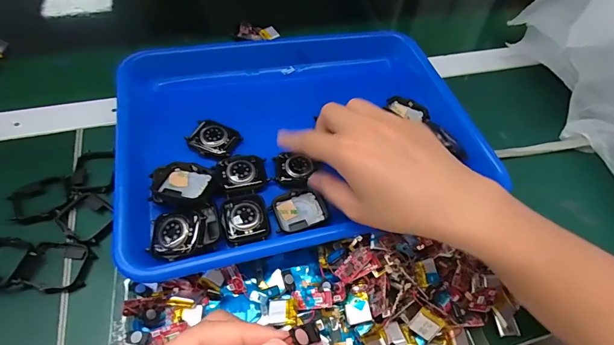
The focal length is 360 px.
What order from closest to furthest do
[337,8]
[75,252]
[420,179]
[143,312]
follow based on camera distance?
[420,179] < [143,312] < [75,252] < [337,8]

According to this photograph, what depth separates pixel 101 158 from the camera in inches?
13.66

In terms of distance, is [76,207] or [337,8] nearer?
[76,207]

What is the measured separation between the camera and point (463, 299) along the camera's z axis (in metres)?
0.28

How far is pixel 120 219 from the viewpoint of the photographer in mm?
271

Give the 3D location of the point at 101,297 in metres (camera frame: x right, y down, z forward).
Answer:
(-0.161, 0.098, 0.285)

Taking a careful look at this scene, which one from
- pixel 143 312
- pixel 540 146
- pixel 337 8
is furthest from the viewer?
pixel 337 8

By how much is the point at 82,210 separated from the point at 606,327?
395 millimetres

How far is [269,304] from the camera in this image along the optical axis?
0.27 meters

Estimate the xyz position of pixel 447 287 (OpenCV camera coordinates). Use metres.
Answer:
(0.110, 0.090, 0.284)

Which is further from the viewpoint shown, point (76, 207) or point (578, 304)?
point (76, 207)

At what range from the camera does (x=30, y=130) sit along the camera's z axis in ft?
1.17

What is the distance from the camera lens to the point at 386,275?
26.8cm

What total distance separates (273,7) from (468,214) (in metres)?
2.40

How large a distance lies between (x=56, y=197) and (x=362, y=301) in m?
0.27

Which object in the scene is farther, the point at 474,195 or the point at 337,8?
the point at 337,8

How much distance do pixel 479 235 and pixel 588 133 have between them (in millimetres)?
255

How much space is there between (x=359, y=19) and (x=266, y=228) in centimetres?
225.2

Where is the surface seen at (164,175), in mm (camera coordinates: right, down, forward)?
(-115, 2, 293)

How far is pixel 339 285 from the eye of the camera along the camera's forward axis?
27.2 centimetres

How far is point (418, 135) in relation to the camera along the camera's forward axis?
24.5 centimetres

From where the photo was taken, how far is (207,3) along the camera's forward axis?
220.3cm
